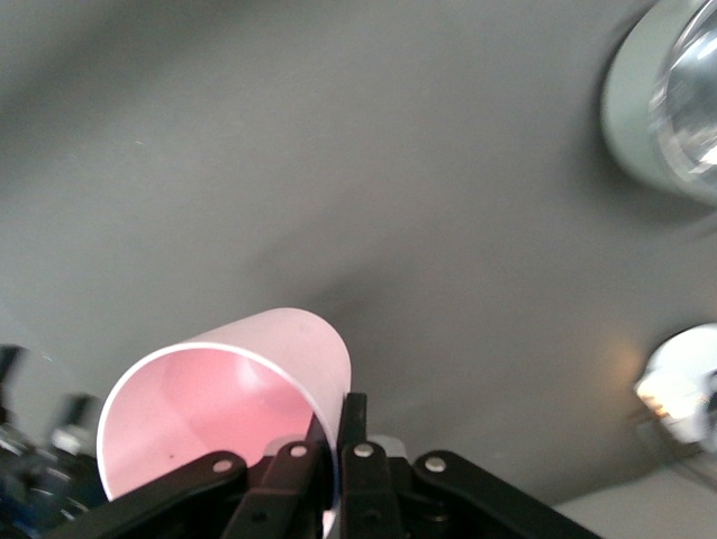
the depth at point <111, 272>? About 67.9cm.
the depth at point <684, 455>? About 75.4cm.
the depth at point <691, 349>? About 64.7cm.
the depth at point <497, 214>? About 61.8cm.
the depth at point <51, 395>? About 77.6cm.
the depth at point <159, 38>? About 55.6cm.
